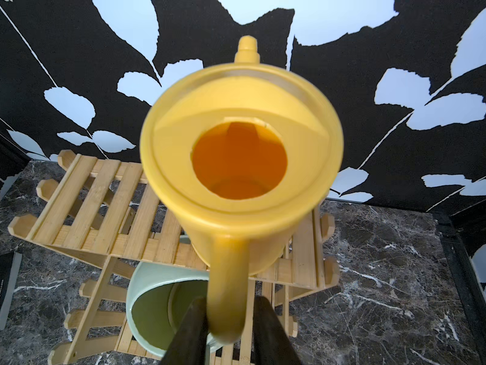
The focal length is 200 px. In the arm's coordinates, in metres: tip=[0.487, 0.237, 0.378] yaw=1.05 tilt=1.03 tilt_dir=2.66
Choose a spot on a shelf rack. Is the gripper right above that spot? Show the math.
Shelf rack: at (96, 215)
Where the gripper would land: (228, 304)
Error right in the image ≈ -0.147 m
Error up in the image ≈ 0.085 m
Image right, in the arm's axes = (cos(yaw), sin(yaw)) = (cos(1.05), sin(1.05)) = (0.498, 0.867)
Image up, in the arm's axes = (-sin(yaw), cos(yaw)) = (-0.867, 0.498)
Move = error right · image right + error up · image up = -0.147 · (0.498, 0.867) + 0.085 · (-0.867, 0.498) = (-0.147, -0.085) m
Target = tip + move = (0.487, 0.237) + (-0.147, -0.085) = (0.340, 0.152) m
Length of the move = √((-0.147)² + (-0.085)²) = 0.170 m
Lined up (within 0.02 m)? 0.170 ≥ 0.02, so no
